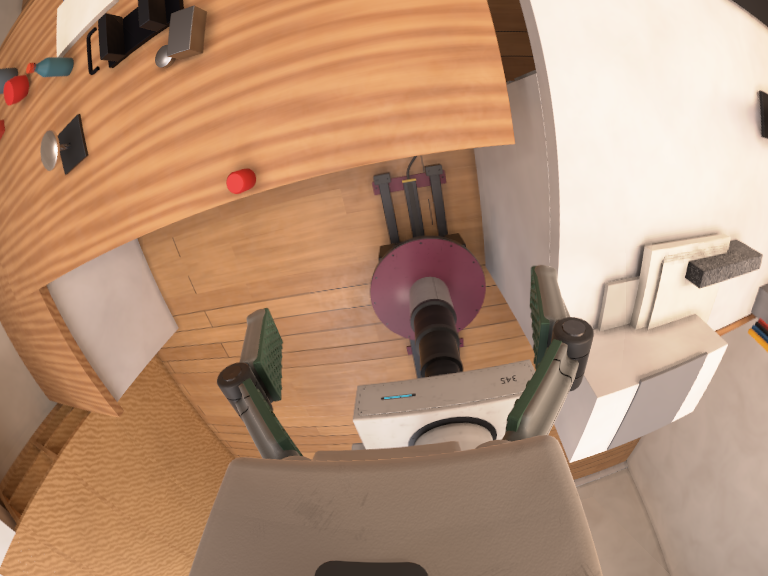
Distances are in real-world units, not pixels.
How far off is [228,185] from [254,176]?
0.186 feet

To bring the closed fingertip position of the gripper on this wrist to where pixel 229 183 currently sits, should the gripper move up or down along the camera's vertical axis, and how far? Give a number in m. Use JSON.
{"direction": "up", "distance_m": 0.203}

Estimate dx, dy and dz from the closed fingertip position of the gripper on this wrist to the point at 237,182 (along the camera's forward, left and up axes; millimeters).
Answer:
(340, 275, 203)

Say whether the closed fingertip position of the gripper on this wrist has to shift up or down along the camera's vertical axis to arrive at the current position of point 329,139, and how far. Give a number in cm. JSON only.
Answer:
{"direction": "up", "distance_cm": 27.8}

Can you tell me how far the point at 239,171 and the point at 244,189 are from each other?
3.6 centimetres

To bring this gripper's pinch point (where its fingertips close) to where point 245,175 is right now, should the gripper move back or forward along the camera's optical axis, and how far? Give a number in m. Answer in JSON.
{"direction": "forward", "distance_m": 0.345}

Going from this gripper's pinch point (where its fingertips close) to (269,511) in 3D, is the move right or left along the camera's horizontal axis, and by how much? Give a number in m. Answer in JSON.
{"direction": "left", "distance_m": 0.031}

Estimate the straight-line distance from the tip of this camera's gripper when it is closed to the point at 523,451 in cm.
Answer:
11.1

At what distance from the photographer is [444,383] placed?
23.55 inches

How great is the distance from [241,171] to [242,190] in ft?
0.120

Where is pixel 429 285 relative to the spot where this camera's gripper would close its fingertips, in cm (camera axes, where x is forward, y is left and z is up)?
(97.0, -16.0, 1.9)

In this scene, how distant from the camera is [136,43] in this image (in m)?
0.364

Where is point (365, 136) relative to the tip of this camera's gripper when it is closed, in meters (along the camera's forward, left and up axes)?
(0.346, 0.041, 0.280)

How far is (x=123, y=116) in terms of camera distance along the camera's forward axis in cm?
45.9

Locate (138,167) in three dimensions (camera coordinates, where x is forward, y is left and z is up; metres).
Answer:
(0.521, 0.573, 0.281)

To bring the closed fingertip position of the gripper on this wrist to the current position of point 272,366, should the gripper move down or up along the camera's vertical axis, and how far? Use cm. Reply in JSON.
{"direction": "down", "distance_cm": 2.6}

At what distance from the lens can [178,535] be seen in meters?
1.413

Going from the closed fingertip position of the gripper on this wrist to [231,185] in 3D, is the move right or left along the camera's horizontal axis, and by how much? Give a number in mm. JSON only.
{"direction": "left", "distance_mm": 289}

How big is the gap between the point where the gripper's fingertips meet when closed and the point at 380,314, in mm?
1128

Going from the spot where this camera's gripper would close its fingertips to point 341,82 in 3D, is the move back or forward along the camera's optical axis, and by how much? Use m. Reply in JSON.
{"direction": "forward", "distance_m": 0.299}
